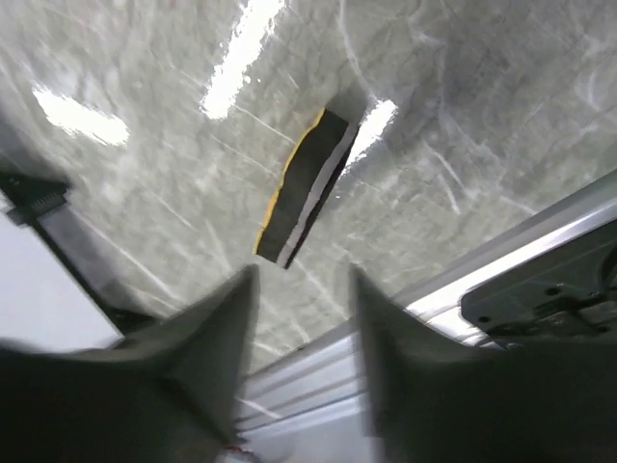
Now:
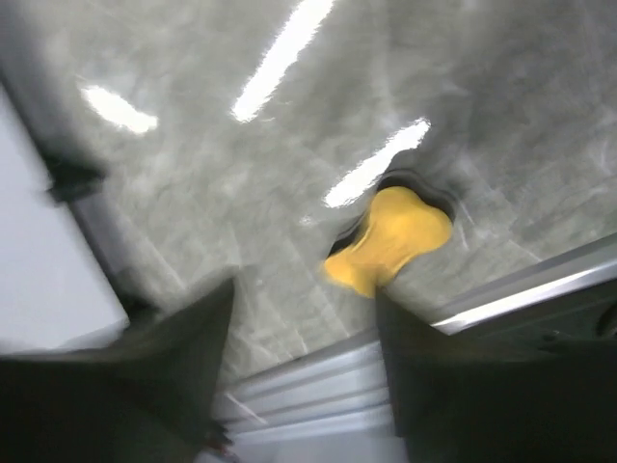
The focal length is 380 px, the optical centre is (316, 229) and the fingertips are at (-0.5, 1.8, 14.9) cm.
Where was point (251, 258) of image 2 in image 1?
[235, 253]
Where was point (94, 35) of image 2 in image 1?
[21, 34]
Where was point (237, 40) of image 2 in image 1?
[184, 14]
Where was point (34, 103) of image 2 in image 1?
out of view
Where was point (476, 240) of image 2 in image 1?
[467, 201]
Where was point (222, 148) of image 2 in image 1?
[186, 141]
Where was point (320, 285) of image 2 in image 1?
[311, 271]
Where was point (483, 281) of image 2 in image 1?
[479, 242]
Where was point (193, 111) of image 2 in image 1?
[149, 104]
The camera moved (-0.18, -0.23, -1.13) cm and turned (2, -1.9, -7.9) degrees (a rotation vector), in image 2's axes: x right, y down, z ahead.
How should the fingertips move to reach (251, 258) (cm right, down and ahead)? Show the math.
Match in image 1: (235, 253)
Lens distortion: small
With the camera's turn undone = (235, 253) rotated by (-2, 1.9, 7.9) degrees = (244, 256)
Parallax in x = 244 - 251 = -7 px, too small to triangulate
Depth by eye ≈ 25.5 cm
Right of the camera = (x - centre x) · depth / focal length = (251 - 316) · 25.5 / 380 = -4.4 cm
Down from the camera = (y - centre y) · depth / focal length = (258 - 229) · 25.5 / 380 = 1.9 cm
Offset = (right, down, depth) - fingertips = (-4.4, 1.9, 25.5) - (-0.5, 1.8, 14.9) = (-3.9, 0.1, 10.6) cm
Between the fingers? no
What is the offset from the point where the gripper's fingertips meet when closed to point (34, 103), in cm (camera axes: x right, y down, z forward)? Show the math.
Match in image 1: out of view, so can't triangulate
Depth by eye ≈ 23.3 cm
Right of the camera ≈ -17.6 cm
Down from the camera ≈ -7.8 cm
Offset = (right, down, depth) - fingertips = (-17.6, -7.8, 23.3) - (-0.5, 1.8, 14.9) = (-17.1, -9.6, 8.4) cm
Between the fingers? no
